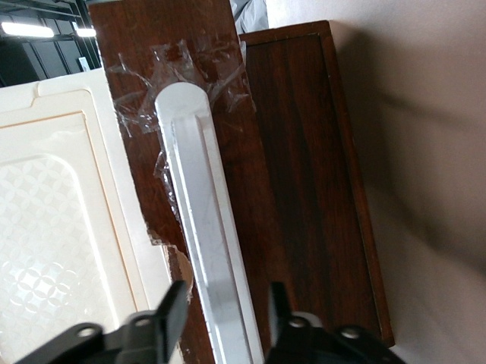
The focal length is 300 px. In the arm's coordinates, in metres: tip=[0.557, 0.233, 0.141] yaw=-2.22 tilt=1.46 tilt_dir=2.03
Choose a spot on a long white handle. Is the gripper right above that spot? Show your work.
Long white handle: at (199, 219)
Going straight down, the gripper lands at: (474, 214)
Offset right in the picture ≈ -0.030 m
Offset up in the picture ≈ 0.030 m
Picture right, in the arm's axes = (cos(yaw), sin(yaw)) = (cos(-2.22), sin(-2.22)) = (-0.605, -0.797)
Picture up, in the arm's axes = (-sin(yaw), cos(yaw)) = (0.797, -0.605)
Move = offset right * picture right + offset up * picture up = -0.030 * (-0.605, -0.797) + 0.030 * (0.797, -0.605) = (0.042, 0.006) m
Target = tip + move = (0.557, 0.233) + (0.042, 0.006) = (0.599, 0.239) m
Length of the move = sqrt(0.042^2 + 0.006^2) = 0.042 m
Lined up (within 0.02 m)? 0.042 >= 0.02, so no
